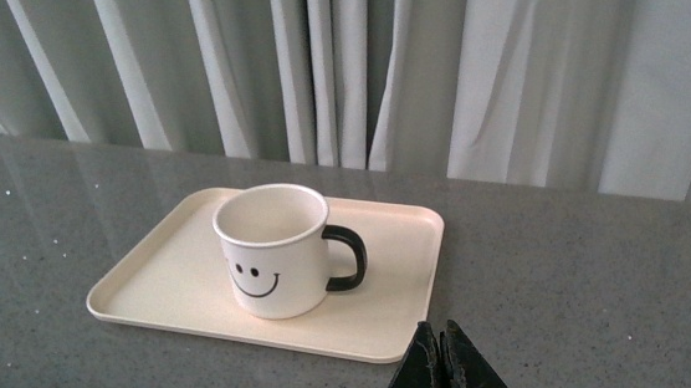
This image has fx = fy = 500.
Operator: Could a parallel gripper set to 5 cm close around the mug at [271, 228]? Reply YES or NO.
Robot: NO
